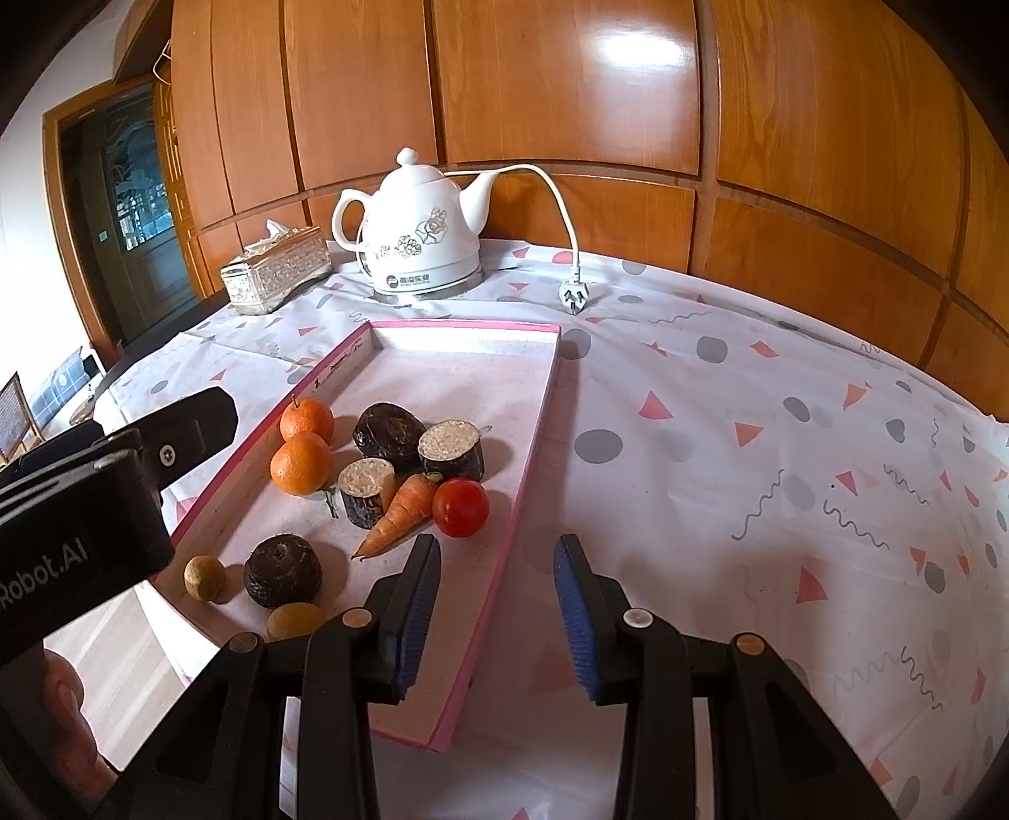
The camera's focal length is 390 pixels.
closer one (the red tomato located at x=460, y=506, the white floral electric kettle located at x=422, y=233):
red tomato
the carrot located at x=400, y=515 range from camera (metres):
0.192
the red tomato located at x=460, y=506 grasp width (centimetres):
2.8
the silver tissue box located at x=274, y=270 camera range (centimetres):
49.7
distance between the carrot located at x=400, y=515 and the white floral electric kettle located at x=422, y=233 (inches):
13.4
